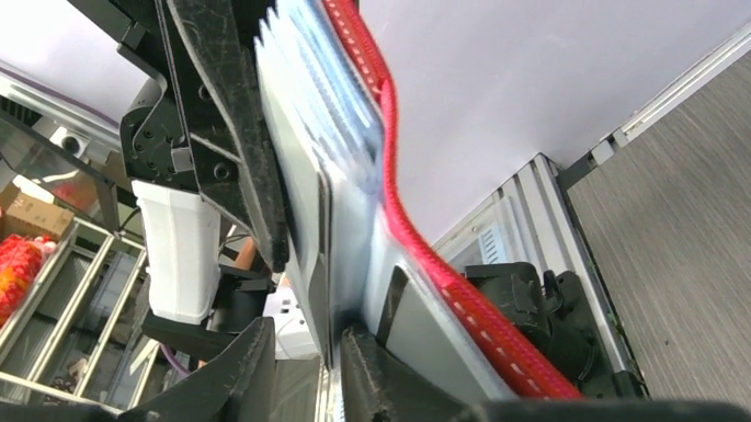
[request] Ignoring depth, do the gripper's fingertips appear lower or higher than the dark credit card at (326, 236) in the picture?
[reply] The gripper's fingertips are lower in the picture.
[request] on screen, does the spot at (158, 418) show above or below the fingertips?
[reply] The spot at (158, 418) appears below the fingertips in the frame.
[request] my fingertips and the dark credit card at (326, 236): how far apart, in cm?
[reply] Around 3.9 centimeters to the dark credit card at (326, 236).
